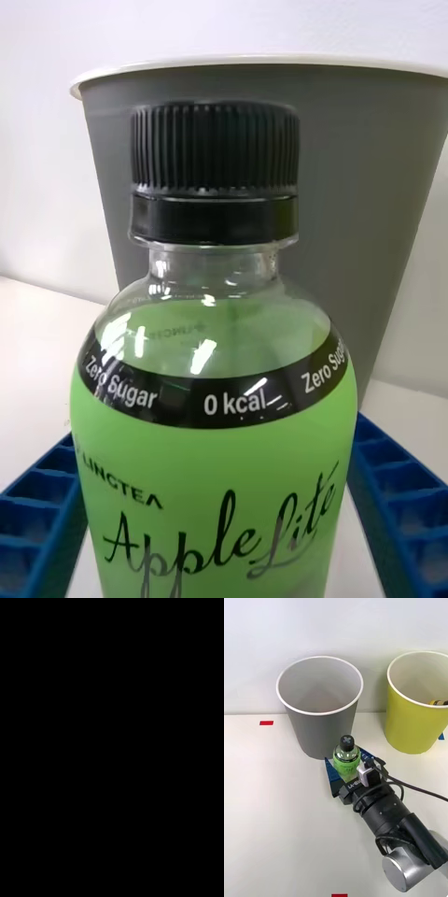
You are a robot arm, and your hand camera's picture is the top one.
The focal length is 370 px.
(1) closer to camera: the spot at (x=426, y=354) or the spot at (x=248, y=13)?
A: the spot at (x=248, y=13) B: the spot at (x=426, y=354)
Solution: A
(2) Depth of the spot at (x=345, y=50) minus depth of the spot at (x=373, y=174)?
A: 121 mm B: 425 mm C: 64 mm D: 226 mm
Solution: A
(3) is the spot at (x=358, y=241) behind the spot at (x=392, y=83) depth-wise
A: Yes B: No
Solution: A
(4) the depth at the spot at (x=304, y=5)?
A: 530 mm B: 265 mm C: 1060 mm D: 2121 mm
Solution: B
(5) The spot at (x=345, y=50) is how far from the spot at (x=248, y=13)?
A: 12 mm B: 43 mm C: 23 mm D: 82 mm
Solution: D
(6) How far is it from the spot at (x=392, y=83) over to the spot at (x=304, y=5)?
A: 197 mm B: 307 mm
Solution: A
